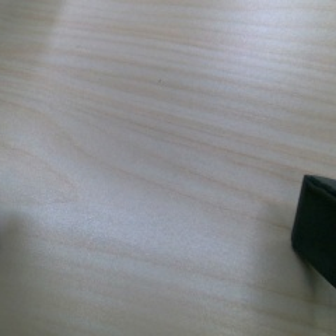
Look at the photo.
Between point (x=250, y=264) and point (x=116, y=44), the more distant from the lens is point (x=116, y=44).
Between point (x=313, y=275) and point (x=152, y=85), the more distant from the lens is point (x=152, y=85).
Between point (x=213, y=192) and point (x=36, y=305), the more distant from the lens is point (x=213, y=192).
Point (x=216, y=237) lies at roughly 4.0 inches from the camera.
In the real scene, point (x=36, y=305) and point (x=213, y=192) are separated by 2.6 inches, point to point.
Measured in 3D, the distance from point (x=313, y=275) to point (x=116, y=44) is 4.5 inches.
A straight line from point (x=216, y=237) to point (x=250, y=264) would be 0.5 inches long.
